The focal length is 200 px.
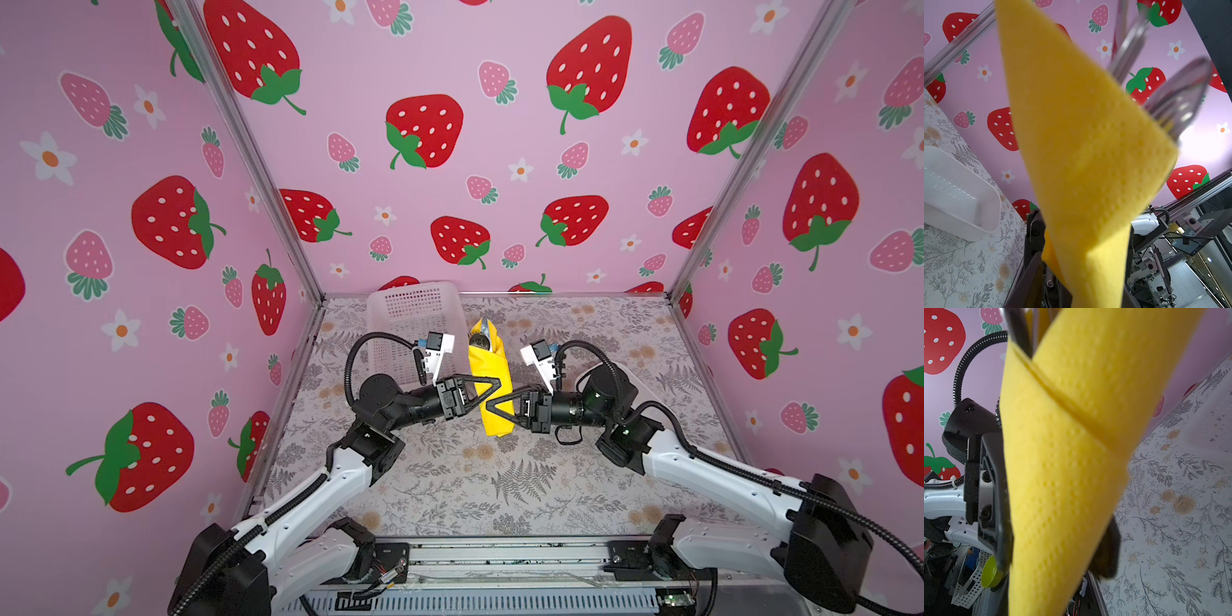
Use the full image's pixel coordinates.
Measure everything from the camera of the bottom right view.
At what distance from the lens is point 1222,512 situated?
0.39 metres

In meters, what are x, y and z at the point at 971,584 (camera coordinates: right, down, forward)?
(-0.436, 0.476, 0.727)

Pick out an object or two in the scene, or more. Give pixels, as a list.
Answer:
- napkin [1063, 477]

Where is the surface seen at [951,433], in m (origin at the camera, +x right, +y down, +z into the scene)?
(-0.132, -0.029, 0.183)

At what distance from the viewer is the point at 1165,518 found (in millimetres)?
448

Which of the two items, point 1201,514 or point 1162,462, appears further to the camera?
point 1162,462

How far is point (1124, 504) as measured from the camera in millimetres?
544

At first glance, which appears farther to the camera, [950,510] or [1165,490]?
[1165,490]

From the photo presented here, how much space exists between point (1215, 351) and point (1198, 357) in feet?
0.15

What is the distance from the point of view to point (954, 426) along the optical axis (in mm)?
181

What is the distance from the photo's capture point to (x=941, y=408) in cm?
53.8

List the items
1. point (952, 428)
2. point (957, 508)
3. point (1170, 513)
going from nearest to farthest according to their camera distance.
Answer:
point (952, 428), point (957, 508), point (1170, 513)

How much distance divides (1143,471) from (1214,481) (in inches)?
6.48

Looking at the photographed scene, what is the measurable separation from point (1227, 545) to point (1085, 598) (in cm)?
27.0

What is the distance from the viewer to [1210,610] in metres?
0.32

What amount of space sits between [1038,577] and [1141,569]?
0.41 meters

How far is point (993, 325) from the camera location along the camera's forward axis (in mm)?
509

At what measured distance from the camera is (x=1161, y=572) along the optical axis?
387 millimetres
